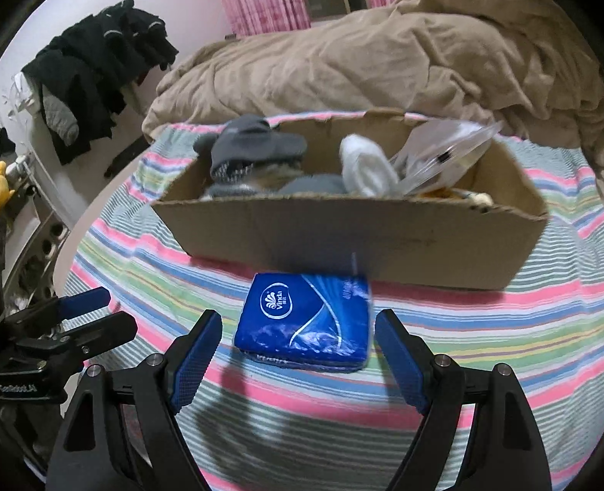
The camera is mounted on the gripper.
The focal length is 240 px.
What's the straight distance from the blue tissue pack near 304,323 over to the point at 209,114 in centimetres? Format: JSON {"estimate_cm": 50.6}
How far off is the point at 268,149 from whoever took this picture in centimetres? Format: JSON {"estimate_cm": 16.4}
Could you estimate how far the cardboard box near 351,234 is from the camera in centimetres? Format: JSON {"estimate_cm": 11.4}
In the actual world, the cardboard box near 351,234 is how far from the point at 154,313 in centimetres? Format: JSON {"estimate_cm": 17.0}
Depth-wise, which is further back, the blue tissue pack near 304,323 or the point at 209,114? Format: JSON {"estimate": "point at 209,114"}
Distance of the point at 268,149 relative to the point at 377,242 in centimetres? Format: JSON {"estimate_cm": 10.6}
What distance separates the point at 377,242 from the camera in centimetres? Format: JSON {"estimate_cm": 11.4}
